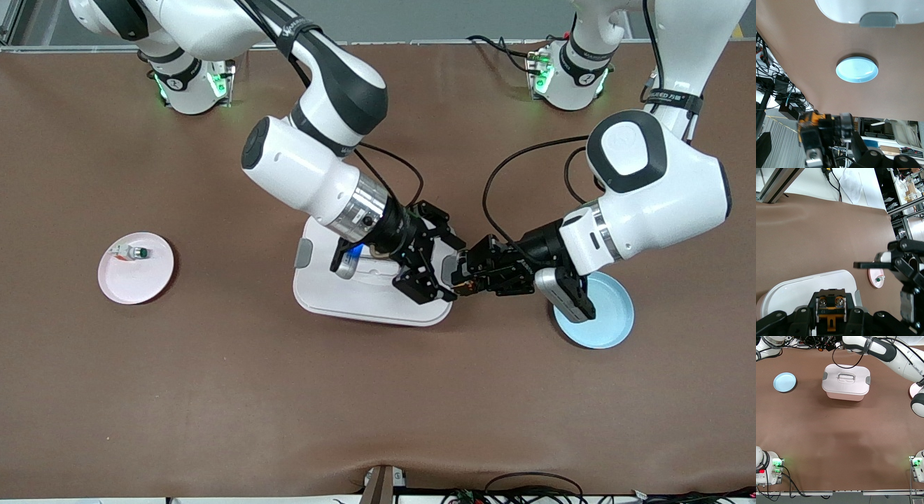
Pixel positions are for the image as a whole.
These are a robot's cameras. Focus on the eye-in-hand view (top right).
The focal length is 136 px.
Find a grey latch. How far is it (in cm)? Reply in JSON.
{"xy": [878, 19], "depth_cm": 24.2}
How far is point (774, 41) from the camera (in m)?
0.557
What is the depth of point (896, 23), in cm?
24.6
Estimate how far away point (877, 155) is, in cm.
10.0
